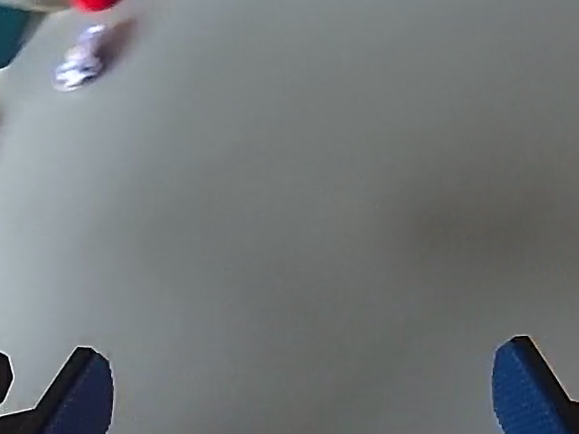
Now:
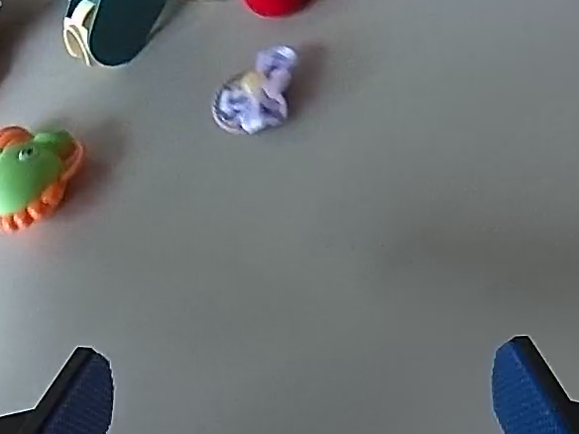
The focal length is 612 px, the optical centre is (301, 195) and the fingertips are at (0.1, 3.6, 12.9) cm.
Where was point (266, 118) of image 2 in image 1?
[84, 73]
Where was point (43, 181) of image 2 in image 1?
out of view
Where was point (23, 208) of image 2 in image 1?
out of view
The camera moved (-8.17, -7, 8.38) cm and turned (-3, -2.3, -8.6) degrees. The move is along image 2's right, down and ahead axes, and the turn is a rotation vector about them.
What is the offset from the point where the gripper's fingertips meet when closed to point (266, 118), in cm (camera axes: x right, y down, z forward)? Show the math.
In image 1: (84, 73)
Lens distortion: too large to triangulate
Depth ≈ 23.2 cm
Right of the camera = (x - centre x) × depth / focal length = (266 - 301) × 23.2 / 612 = -1.3 cm
Down from the camera = (y - centre y) × depth / focal length = (118 - 195) × 23.2 / 612 = -2.9 cm
From the fingertips = (right, down, depth) - fingertips = (-1.3, -2.9, 23.2) - (0.1, 3.6, 12.9) = (-1.4, -6.5, 10.3) cm
Between the fingers? no
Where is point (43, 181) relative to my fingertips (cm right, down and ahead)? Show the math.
In image 1: out of view, so can't triangulate
Depth ≈ 24.4 cm
Right of the camera ≈ -11.0 cm
Down from the camera ≈ -0.6 cm
From the fingertips = (right, down, depth) - fingertips = (-11.0, -0.6, 24.4) - (0.1, 3.6, 12.9) = (-11.1, -4.2, 11.5) cm
Between the fingers? no
